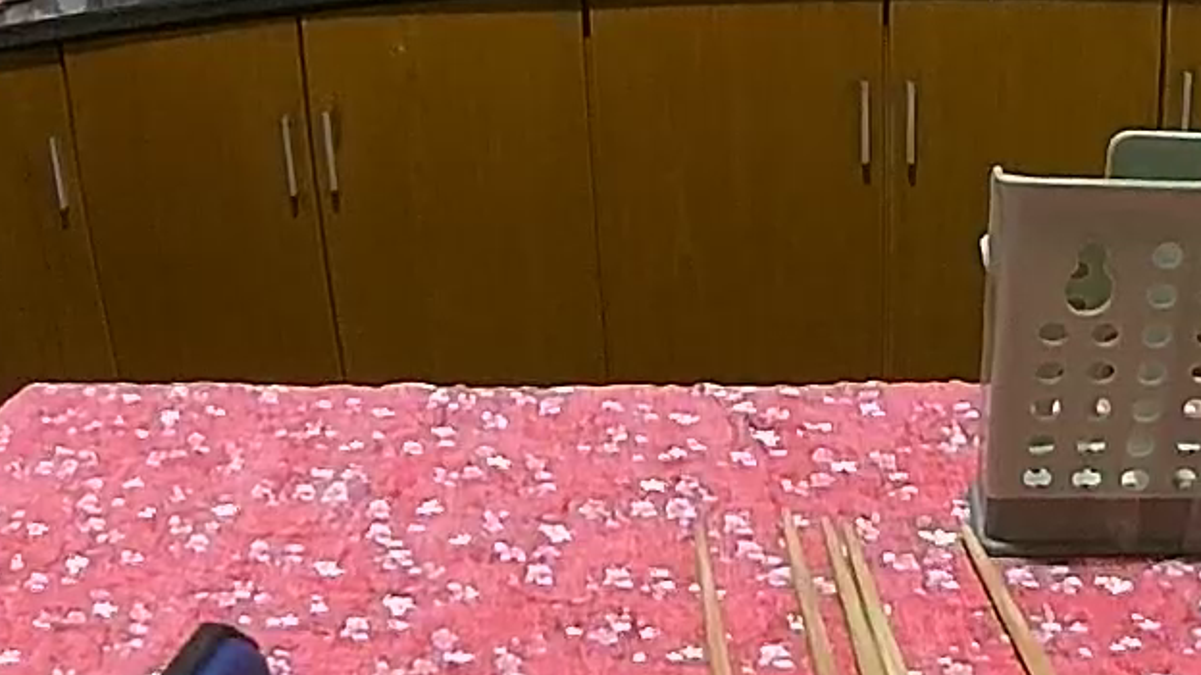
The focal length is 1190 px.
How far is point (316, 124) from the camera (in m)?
1.437
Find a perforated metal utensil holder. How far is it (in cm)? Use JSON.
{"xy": [1173, 299], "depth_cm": 37.0}
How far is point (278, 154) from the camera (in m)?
1.447
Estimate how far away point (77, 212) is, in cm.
145.8
